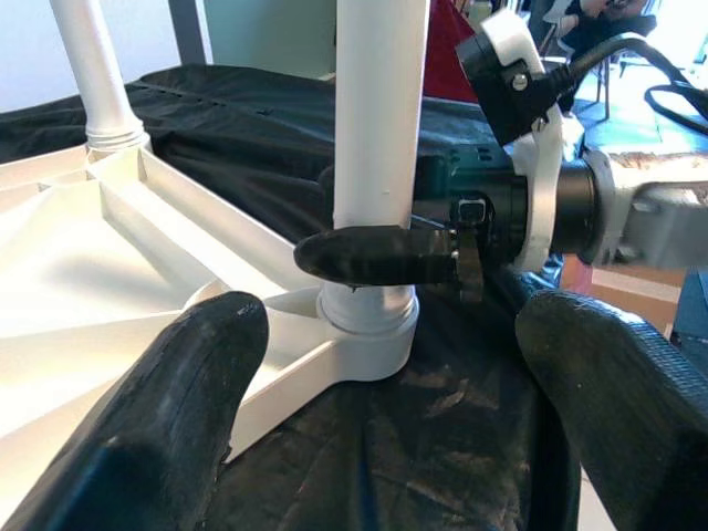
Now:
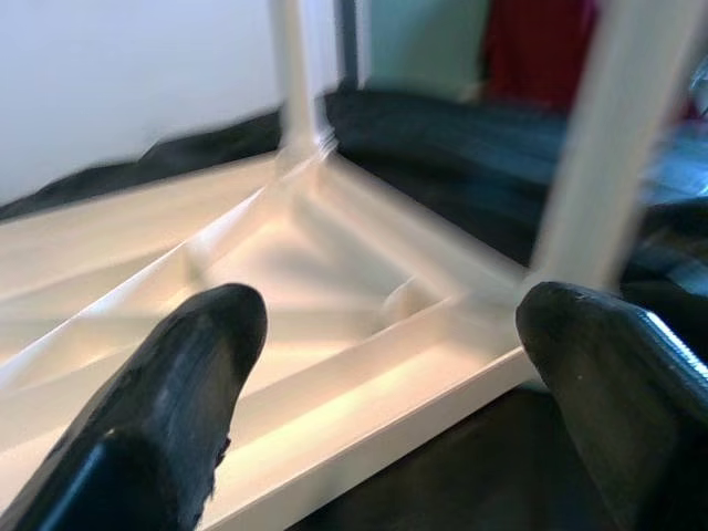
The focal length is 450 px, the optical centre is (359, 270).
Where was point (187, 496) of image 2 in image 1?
on the gripper
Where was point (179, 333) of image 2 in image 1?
on the gripper
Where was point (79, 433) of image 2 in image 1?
on the gripper
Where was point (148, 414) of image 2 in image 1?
on the gripper
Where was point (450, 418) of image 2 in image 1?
hidden
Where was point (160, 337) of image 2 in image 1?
on the gripper
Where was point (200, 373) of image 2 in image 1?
on the gripper
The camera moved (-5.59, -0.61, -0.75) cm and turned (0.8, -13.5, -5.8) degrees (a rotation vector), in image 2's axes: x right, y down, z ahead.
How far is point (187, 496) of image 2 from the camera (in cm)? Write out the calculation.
In image 1: it moves with the camera, so can't triangulate
Depth by eye ≈ 6.7 cm
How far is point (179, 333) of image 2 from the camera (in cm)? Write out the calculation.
In image 1: it moves with the camera, so can't triangulate
Depth by eye ≈ 7.2 cm
